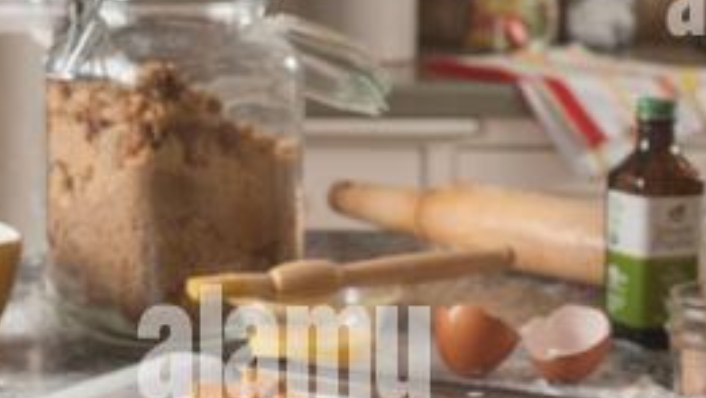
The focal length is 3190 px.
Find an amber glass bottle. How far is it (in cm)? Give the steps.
Pixel: (653, 226)
Opposite edges: (639, 342), (664, 101)
Span in pixels = sqrt((664 - 639)**2 + (342 - 101)**2) = 242 px
Real span ~ 13.2 cm
Distance = focal length * real span / span in pixels = 3190 * 13.2 / 242 = 174.0 cm
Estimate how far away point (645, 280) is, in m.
1.75
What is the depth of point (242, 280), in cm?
169.5
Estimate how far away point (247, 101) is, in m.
1.75
